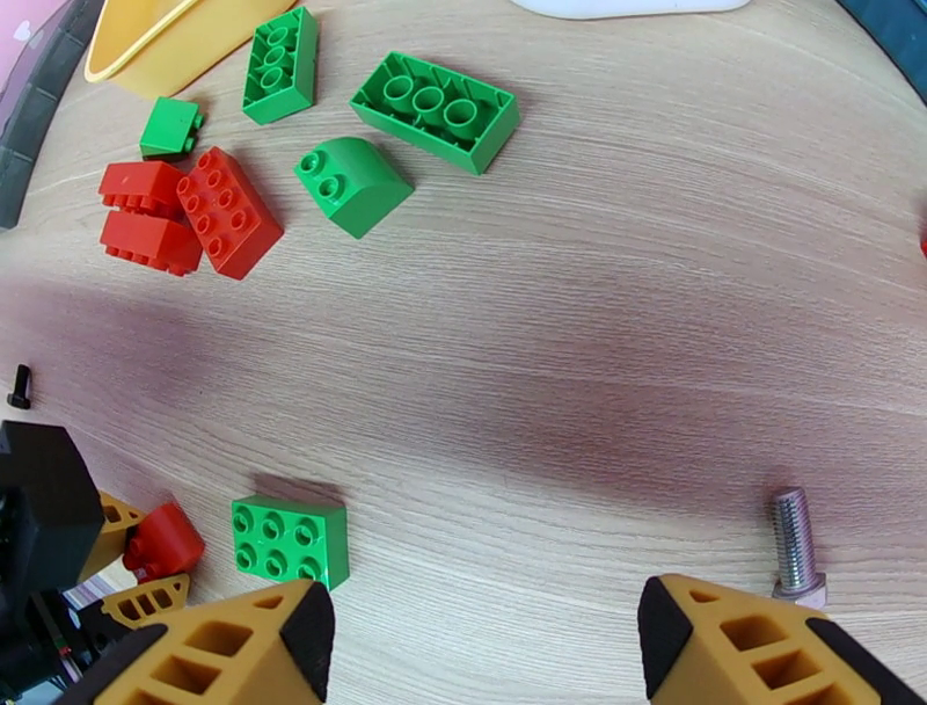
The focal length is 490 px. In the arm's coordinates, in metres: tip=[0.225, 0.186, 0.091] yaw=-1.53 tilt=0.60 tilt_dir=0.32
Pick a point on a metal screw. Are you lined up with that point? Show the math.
Metal screw: at (794, 542)
Going straight down, the gripper lands at: (526, 521)
Offset right in the image ≈ 0.103 m
Offset up in the image ≈ -0.011 m
Image right, in the arm's axes = (cos(yaw), sin(yaw)) = (cos(-1.53), sin(-1.53)) = (0.041, -0.999)
Image up, in the arm's axes = (-sin(yaw), cos(yaw)) = (0.999, 0.041)
Move = offset right × image right + offset up × image up = 0.103 × (0.041, -0.999) + (-0.011) × (0.999, 0.041) = (-0.007, -0.103) m
New position = tip + move = (0.225, 0.186) + (-0.007, -0.103) = (0.218, 0.083) m
Length of the move = √((-0.007)² + (-0.103)²) = 0.103 m
Lined up (within 0.02 m)? 0.103 ≥ 0.02, so no
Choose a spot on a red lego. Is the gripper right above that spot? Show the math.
Red lego: at (165, 539)
Going straight down, the gripper lands at: (526, 521)
Offset right in the image ≈ -0.173 m
Offset up in the image ≈ -0.026 m
Image right, in the arm's axes = (cos(yaw), sin(yaw)) = (cos(-1.53), sin(-1.53)) = (0.041, -0.999)
Image up, in the arm's axes = (-sin(yaw), cos(yaw)) = (0.999, 0.041)
Move = offset right × image right + offset up × image up = -0.173 × (0.041, -0.999) + (-0.026) × (0.999, 0.041) = (-0.033, 0.172) m
New position = tip + move = (0.225, 0.186) + (-0.033, 0.172) = (0.192, 0.358) m
Length of the move = √((-0.033)² + 0.172²) = 0.175 m
Lined up (within 0.02 m)? 0.175 ≥ 0.02, so no
